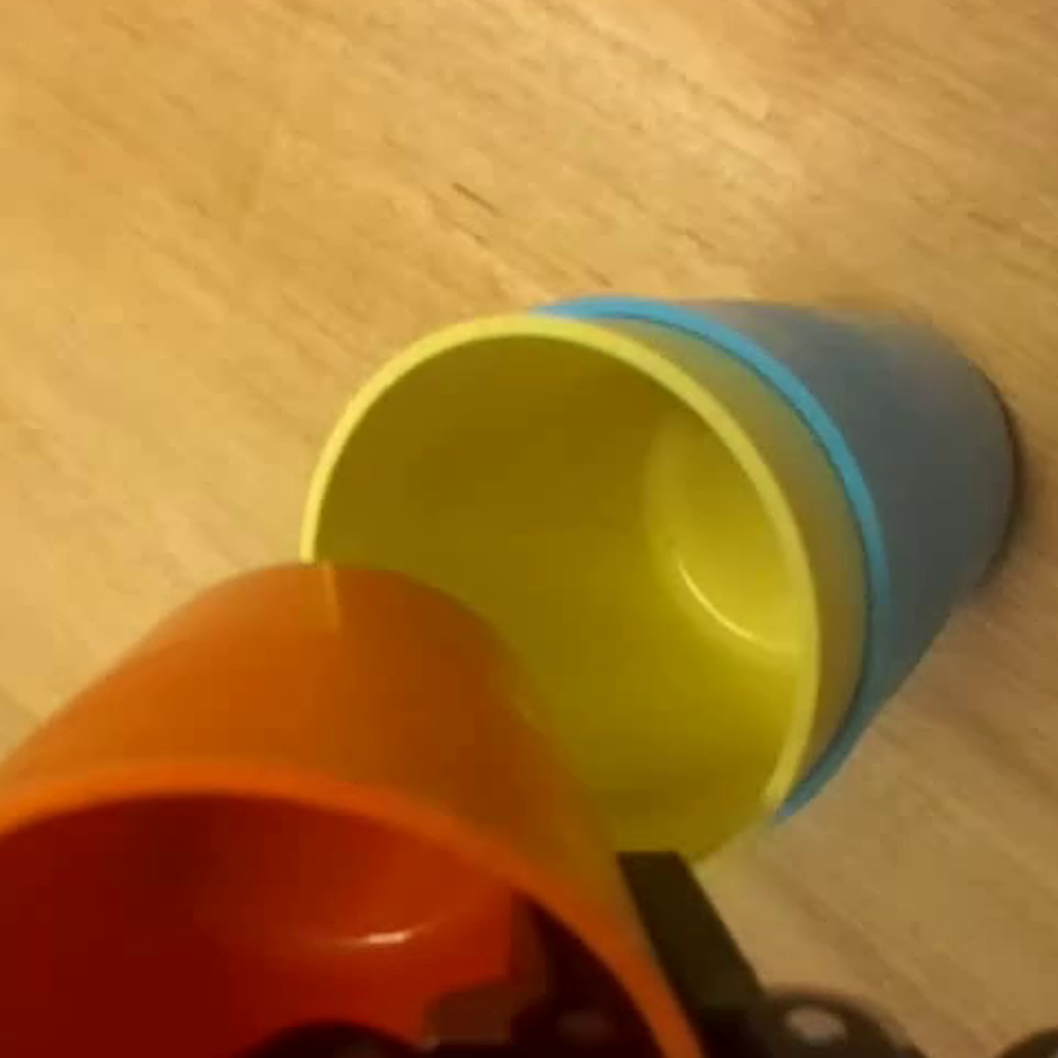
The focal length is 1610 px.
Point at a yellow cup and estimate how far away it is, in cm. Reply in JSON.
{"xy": [568, 469], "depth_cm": 26.4}
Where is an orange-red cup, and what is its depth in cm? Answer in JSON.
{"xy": [265, 847], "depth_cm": 21.3}
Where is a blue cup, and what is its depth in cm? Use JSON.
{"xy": [900, 408], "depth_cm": 22.3}
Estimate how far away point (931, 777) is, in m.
0.287
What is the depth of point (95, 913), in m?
0.200
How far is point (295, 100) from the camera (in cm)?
32.6
